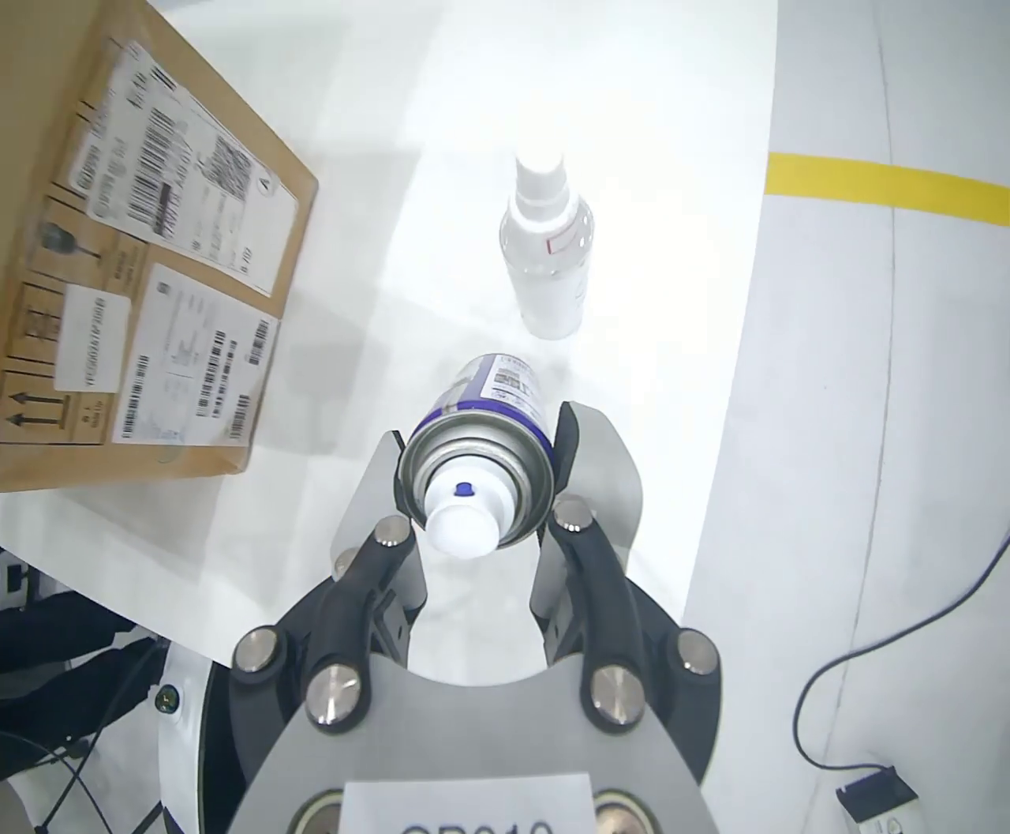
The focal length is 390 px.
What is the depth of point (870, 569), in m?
0.73
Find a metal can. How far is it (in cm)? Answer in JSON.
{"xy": [485, 424], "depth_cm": 9.6}
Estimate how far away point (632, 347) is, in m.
0.24
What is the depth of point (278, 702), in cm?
6.4
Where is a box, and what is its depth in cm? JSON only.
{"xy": [166, 357], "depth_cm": 21.7}
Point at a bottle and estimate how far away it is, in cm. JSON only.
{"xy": [545, 235], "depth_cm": 13.6}
